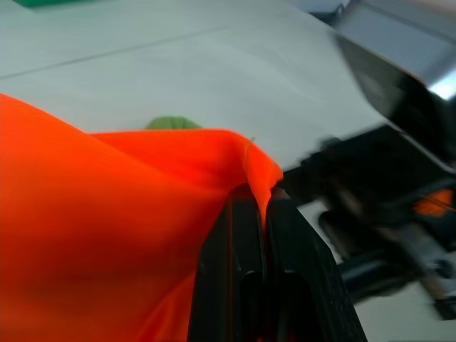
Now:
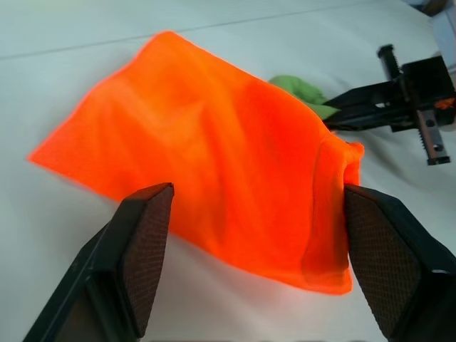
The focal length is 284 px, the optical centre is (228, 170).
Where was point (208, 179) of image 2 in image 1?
out of view
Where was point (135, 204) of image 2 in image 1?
on the gripper
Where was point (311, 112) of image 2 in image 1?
moved
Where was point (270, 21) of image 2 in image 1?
[149, 53]
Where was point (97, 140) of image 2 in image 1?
out of view
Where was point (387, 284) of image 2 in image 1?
on the gripper
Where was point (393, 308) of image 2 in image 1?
on the gripper
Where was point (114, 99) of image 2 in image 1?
out of view
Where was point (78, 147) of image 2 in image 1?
out of view
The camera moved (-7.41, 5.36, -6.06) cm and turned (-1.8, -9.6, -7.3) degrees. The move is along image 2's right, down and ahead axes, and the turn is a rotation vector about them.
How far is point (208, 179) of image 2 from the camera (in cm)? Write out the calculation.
In image 1: out of view, so can't triangulate
Estimated depth: about 14.4 cm
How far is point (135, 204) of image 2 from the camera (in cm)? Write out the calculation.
In image 1: it moves with the camera, so can't triangulate
Estimated depth: about 7.8 cm
